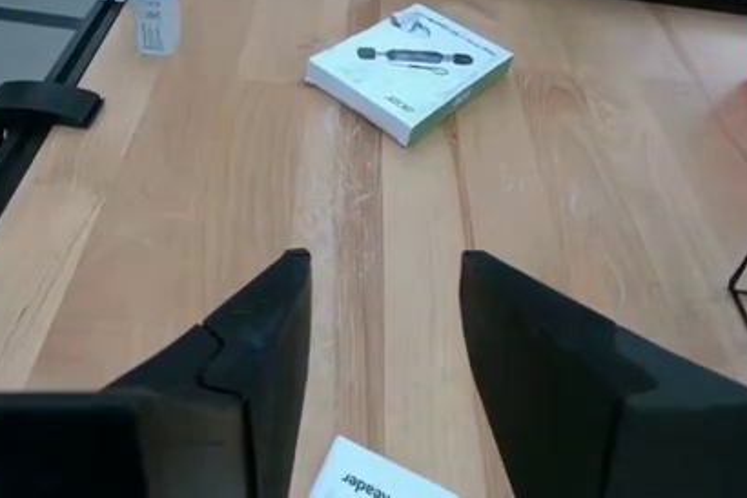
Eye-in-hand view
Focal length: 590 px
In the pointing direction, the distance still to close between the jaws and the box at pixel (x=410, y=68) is 28cm.
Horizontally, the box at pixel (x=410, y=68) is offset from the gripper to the right.
